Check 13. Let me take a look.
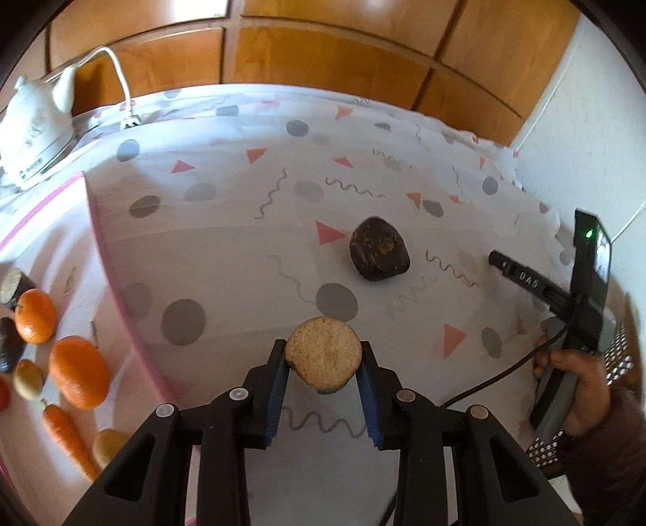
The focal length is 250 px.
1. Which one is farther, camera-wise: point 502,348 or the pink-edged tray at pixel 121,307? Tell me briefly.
Point 502,348 lies farther out.
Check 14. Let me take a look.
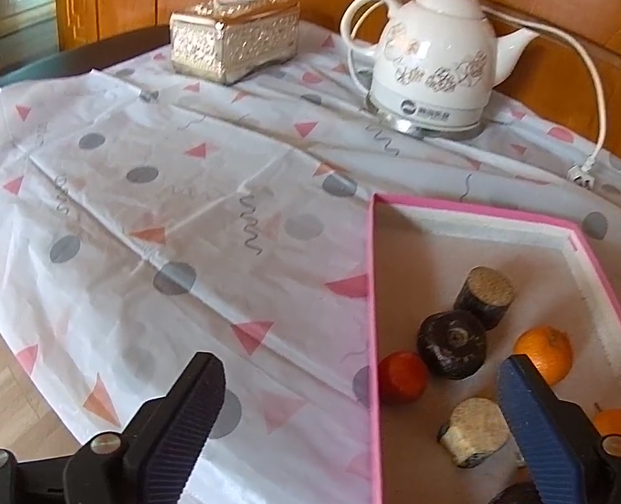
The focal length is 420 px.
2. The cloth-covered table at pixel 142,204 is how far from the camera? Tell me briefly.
Approximately 33.0 centimeters.
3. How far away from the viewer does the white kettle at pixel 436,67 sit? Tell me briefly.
The depth is 40.4 centimeters.
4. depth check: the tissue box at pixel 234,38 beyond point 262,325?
Yes.
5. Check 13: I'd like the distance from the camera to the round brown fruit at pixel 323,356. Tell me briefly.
Close to 10.2 centimeters.
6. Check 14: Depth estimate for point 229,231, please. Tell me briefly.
Looks like 31.5 centimeters.
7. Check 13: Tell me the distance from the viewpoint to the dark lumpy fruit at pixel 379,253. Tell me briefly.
Maybe 17.5 centimeters.
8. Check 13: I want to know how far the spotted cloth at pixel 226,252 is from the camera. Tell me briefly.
Close to 17.0 centimeters.
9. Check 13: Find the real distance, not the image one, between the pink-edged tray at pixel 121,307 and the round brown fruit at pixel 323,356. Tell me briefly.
approx 11.6 centimeters
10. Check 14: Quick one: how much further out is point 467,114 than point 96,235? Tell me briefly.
Looks like 14.9 centimeters.
